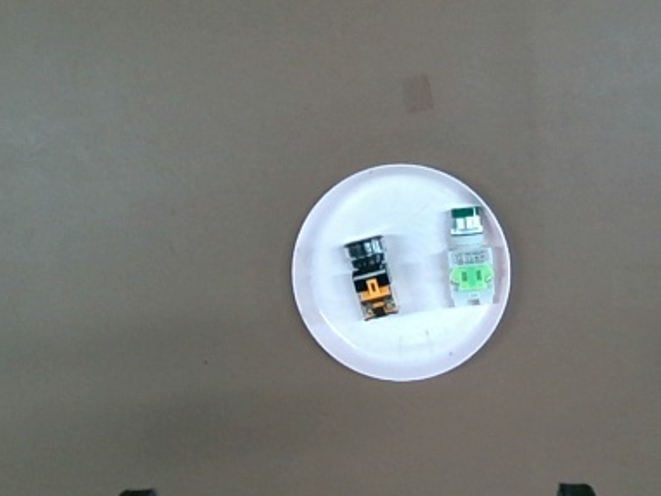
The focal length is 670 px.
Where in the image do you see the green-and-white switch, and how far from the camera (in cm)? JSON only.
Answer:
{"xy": [469, 267], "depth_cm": 54.6}

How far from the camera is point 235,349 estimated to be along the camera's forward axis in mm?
606

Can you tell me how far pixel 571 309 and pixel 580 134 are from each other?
0.150m

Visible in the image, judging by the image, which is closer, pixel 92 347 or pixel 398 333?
pixel 398 333

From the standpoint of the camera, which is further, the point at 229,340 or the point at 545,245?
the point at 229,340

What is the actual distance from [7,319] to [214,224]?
207 mm

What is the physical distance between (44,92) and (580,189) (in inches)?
18.45

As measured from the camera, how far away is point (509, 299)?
56.9 centimetres

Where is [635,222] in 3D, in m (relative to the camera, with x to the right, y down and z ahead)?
(0.260, -0.022, 0.549)

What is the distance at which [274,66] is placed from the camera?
0.579 meters

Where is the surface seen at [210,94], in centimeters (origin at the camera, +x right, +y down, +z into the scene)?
(-10.1, -13.1, 58.8)

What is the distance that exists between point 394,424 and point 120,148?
0.339 metres

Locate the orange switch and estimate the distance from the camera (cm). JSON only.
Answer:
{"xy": [368, 274], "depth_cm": 55.5}

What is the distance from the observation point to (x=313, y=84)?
57.6cm

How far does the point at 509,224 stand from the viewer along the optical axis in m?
0.564

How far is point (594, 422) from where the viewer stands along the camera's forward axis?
56.8 cm

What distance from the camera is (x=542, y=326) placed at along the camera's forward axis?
0.567 meters

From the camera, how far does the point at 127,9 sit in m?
0.592
